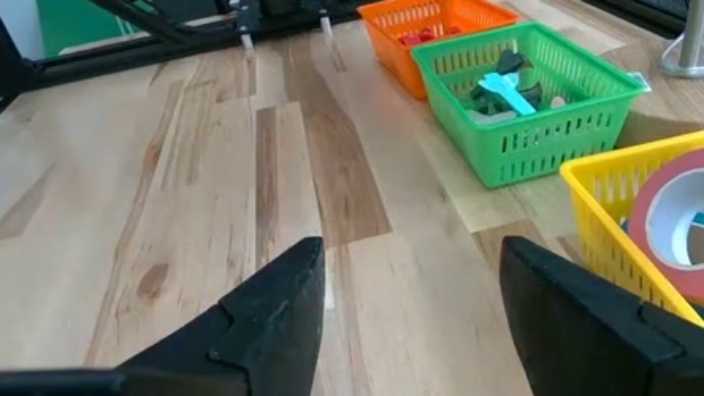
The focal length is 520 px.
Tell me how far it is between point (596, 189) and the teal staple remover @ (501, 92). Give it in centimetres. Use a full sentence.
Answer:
The actual distance between point (596, 189) and the teal staple remover @ (501, 92) is close to 13.0 cm.
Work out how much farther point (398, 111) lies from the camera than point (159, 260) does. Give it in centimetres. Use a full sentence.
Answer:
In this image, point (398, 111) is behind point (159, 260) by roughly 10.6 cm.
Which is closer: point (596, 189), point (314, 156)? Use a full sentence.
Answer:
Depth-wise, of point (596, 189) and point (314, 156), the nearer is point (596, 189).
